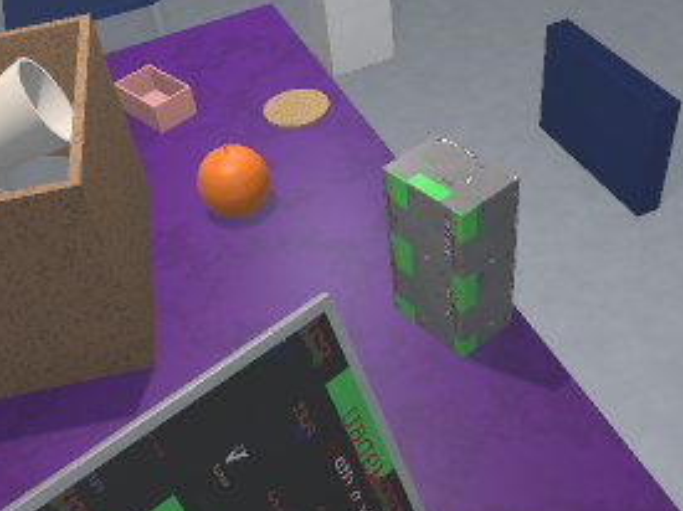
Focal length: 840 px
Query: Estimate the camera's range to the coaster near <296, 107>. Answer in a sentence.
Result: The distance between the camera and the coaster near <296, 107> comes out to 1.112 m.
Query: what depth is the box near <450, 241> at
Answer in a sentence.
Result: The box near <450, 241> is at a depth of 0.691 m.
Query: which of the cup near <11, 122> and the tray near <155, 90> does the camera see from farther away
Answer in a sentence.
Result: Between the tray near <155, 90> and the cup near <11, 122>, the one that lies farther from the camera is the tray.
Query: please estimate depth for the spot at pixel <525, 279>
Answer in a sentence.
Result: The distance between the camera and the spot at pixel <525, 279> comes out to 2.035 m.
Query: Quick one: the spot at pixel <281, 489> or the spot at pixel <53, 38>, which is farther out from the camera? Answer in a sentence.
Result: For the spot at pixel <53, 38> versus the spot at pixel <281, 489>, the deeper object is the spot at pixel <53, 38>.
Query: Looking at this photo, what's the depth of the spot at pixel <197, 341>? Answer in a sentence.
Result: The spot at pixel <197, 341> appears at a camera distance of 0.825 m.
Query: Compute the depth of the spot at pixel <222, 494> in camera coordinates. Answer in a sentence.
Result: The range from the camera to the spot at pixel <222, 494> is 0.532 m.
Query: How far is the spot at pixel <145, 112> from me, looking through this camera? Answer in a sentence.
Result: From where the picture was taken, the spot at pixel <145, 112> is about 1.117 m away.
